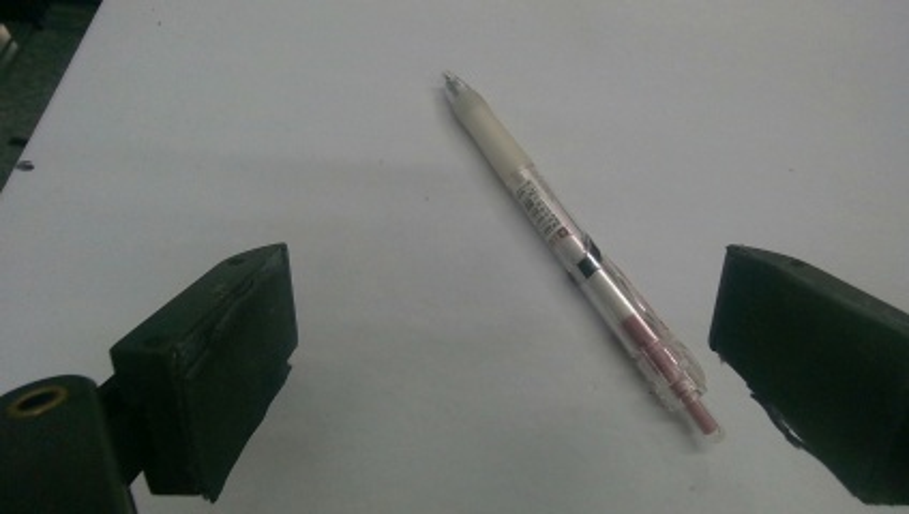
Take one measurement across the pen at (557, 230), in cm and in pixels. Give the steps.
Real size: about 14.9 cm
Edges: (443, 88), (721, 434)
Size in the image = sqrt((721 - 443)^2 + (434 - 88)^2) = 444 px
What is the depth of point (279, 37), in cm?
18.6
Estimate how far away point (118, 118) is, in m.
0.150
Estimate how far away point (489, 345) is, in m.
0.133
